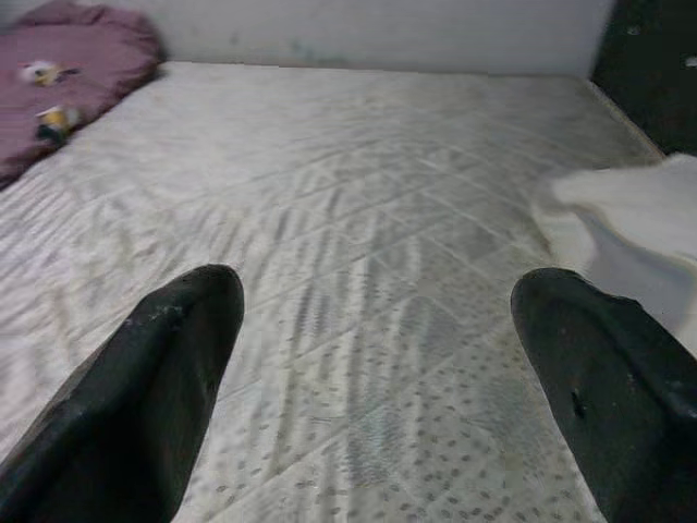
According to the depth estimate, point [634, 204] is 47 cm from the camera.
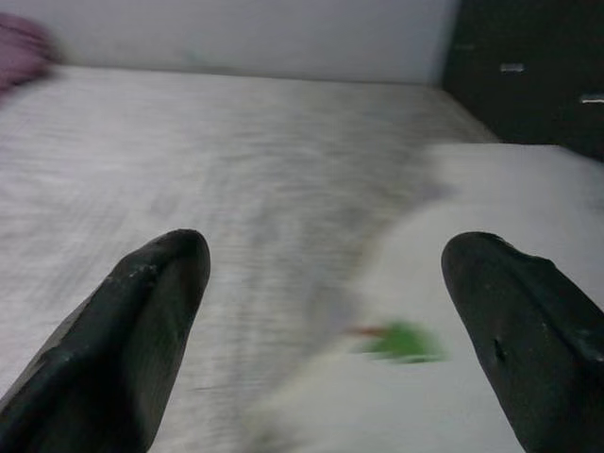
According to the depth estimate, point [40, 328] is 41 cm from the camera.
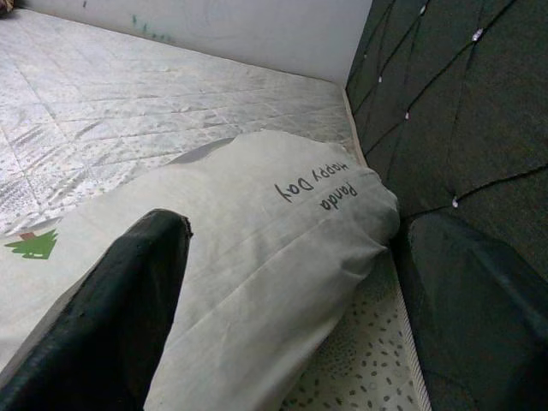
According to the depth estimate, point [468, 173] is 45 cm from the camera.
